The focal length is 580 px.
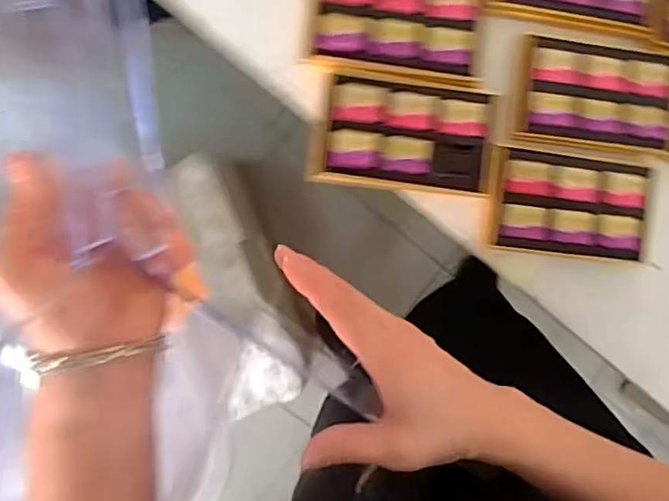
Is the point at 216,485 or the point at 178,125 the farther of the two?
the point at 178,125

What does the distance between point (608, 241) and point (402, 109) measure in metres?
0.244

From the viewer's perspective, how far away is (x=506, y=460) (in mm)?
332

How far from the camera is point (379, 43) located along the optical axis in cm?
53.7

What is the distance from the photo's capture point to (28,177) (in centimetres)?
30.2

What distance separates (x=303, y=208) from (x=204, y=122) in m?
0.291

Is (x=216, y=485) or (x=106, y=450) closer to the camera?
(x=106, y=450)

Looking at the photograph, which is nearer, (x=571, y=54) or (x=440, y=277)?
(x=571, y=54)

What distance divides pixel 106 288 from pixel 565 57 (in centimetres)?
44.8

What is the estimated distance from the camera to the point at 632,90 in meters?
0.532

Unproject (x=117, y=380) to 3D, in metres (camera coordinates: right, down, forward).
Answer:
(-0.108, 0.065, 0.331)

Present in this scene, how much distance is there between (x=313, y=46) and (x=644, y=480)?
0.440 metres

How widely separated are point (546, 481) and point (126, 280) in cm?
25.7

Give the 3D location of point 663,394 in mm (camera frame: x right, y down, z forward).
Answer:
(379, 166, 630)

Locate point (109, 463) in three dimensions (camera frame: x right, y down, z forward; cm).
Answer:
(-11.1, 10.7, 33.3)

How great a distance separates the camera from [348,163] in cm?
54.5

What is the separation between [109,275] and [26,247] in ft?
0.126

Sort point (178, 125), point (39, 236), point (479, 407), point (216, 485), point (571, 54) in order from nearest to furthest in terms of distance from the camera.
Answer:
point (39, 236) < point (479, 407) < point (571, 54) < point (216, 485) < point (178, 125)

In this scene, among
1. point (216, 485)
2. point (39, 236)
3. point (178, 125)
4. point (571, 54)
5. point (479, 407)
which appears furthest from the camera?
point (178, 125)

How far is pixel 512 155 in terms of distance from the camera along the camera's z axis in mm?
543

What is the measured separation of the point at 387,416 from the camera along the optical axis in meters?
0.326

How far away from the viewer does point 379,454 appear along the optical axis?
12.57 inches

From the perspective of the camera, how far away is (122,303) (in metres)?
0.325
